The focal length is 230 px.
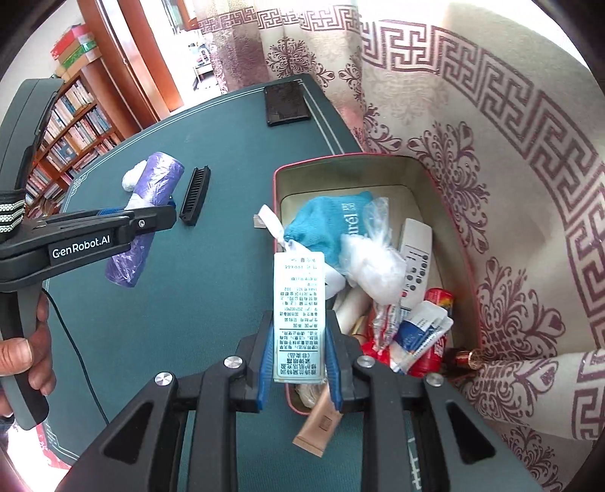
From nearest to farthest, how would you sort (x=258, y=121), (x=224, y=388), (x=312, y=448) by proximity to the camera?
(x=224, y=388)
(x=312, y=448)
(x=258, y=121)

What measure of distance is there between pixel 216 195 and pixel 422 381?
34.6cm

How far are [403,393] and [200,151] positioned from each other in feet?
1.51

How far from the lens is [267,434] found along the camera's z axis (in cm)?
20.0

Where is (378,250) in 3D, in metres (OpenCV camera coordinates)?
(0.061, -0.006, 0.173)

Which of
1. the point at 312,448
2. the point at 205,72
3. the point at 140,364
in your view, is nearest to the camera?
the point at 312,448

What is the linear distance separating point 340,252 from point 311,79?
1.595 ft

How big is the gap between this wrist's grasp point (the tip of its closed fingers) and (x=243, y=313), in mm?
151

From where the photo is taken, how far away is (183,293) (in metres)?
0.28

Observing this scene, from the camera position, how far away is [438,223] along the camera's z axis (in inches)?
9.03

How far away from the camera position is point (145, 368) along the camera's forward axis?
9.52 inches

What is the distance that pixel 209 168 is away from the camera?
1.121 feet

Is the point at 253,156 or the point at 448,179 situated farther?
the point at 253,156

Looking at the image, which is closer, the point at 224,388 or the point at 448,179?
the point at 224,388

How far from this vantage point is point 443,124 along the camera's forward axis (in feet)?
0.54

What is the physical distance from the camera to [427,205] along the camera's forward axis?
0.25 meters

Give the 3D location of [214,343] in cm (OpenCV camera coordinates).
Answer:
(-10.0, 10.1, 25.1)

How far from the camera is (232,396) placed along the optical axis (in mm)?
66

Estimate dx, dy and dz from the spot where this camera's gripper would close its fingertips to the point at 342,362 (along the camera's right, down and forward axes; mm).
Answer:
(16, 3, -48)

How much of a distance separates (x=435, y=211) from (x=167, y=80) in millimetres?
1885

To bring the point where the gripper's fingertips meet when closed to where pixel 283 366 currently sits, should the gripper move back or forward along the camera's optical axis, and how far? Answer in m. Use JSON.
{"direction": "back", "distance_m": 0.022}

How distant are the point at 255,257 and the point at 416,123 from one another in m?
0.25

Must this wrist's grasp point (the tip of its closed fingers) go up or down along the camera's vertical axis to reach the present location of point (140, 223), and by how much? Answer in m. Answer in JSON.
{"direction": "up", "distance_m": 0.059}

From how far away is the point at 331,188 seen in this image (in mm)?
310

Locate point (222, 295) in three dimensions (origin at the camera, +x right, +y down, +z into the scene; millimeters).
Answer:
(-94, 46, 273)

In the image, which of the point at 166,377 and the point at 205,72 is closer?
the point at 166,377

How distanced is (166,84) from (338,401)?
6.446ft
